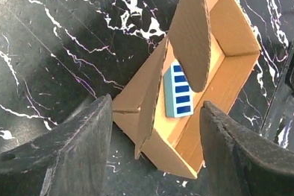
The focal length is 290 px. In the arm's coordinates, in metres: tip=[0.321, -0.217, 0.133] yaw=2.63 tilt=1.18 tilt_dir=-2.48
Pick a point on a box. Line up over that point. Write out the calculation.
Box: at (223, 38)
Where the gripper would land: (56, 108)
Error right in the image ≈ 0.199 m
Error up in the image ≈ 0.089 m
Image right, in the arm's axes = (cos(yaw), sin(yaw)) = (cos(2.63), sin(2.63)) = (-0.872, 0.490)
Image up, in the arm's axes = (-sin(yaw), cos(yaw)) = (-0.490, -0.872)
Move = error right · image right + error up · image up = 0.199 · (-0.872, 0.490) + 0.089 · (-0.490, -0.872) = (-0.217, 0.020) m
Target = tip + move = (0.321, -0.217) + (-0.217, 0.020) = (0.104, -0.197) m
Length of the move = √((-0.217)² + 0.020²) = 0.218 m
Already lined up (within 0.02 m)? 0.218 ≥ 0.02, so no
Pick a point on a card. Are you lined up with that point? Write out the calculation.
Card: at (181, 90)
Where the gripper would land: (56, 108)
Error right in the image ≈ 0.124 m
Error up in the image ≈ 0.020 m
Image right, in the arm's axes = (cos(yaw), sin(yaw)) = (cos(2.63), sin(2.63)) = (-0.872, 0.490)
Image up, in the arm's axes = (-sin(yaw), cos(yaw)) = (-0.490, -0.872)
Move = error right · image right + error up · image up = 0.124 · (-0.872, 0.490) + 0.020 · (-0.490, -0.872) = (-0.118, 0.043) m
Target = tip + move = (0.321, -0.217) + (-0.118, 0.043) = (0.203, -0.174) m
Length of the move = √((-0.118)² + 0.043²) = 0.126 m
Lined up (within 0.02 m)? 0.126 ≥ 0.02, so no
